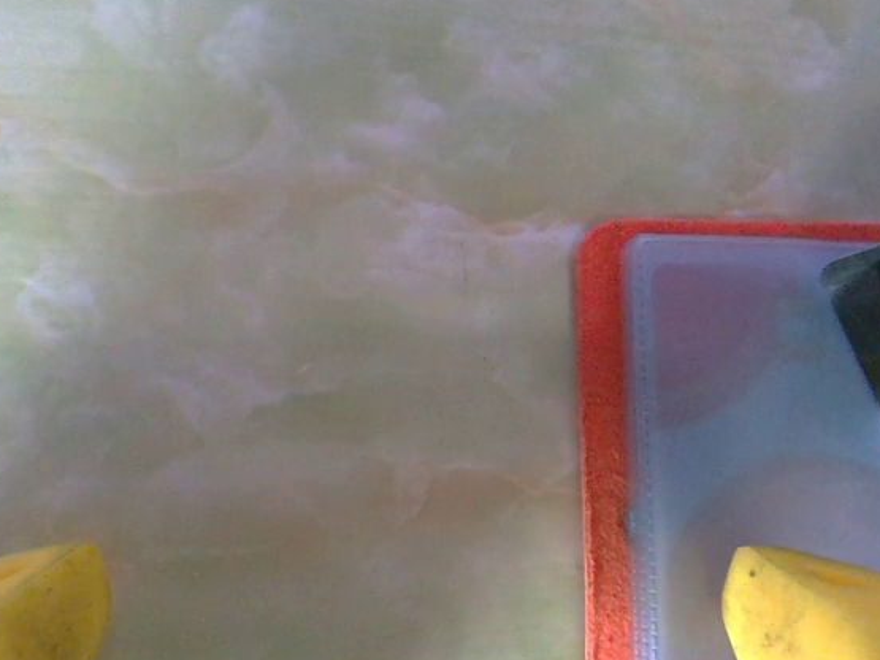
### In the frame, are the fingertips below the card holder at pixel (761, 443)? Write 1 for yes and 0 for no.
1

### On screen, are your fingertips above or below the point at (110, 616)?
above

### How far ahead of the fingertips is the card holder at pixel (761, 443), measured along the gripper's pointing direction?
0.019 meters

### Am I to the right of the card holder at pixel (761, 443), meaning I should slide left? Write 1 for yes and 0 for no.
0

